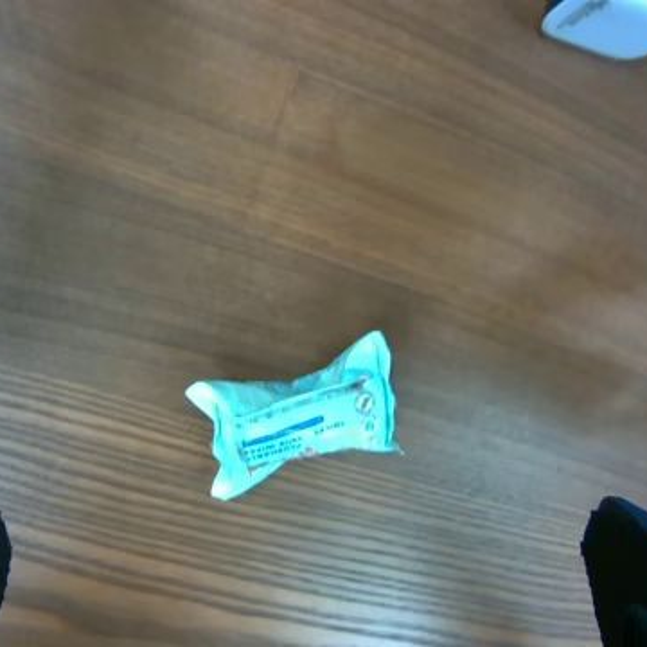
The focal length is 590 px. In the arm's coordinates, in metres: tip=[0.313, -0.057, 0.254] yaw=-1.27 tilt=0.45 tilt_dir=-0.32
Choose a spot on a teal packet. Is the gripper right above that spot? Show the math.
Teal packet: pixel (320, 414)
Where the gripper would land: (179, 338)
Error right in the image ≈ 0.076 m
Error up in the image ≈ -0.040 m
Image right, in the arm's axes = (cos(yaw), sin(yaw)) = (cos(-1.27), sin(-1.27)) = (0.296, -0.955)
Image up, in the arm's axes = (-sin(yaw), cos(yaw)) = (0.955, 0.296)
Move = error right · image right + error up · image up = 0.076 · (0.296, -0.955) + (-0.040) · (0.955, 0.296) = (-0.016, -0.084) m
Target = tip + move = (0.313, -0.057) + (-0.016, -0.084) = (0.297, -0.141) m
Length of the move = √((-0.016)² + (-0.084)²) = 0.086 m
Lined up (within 0.02 m)? 0.086 ≥ 0.02, so no
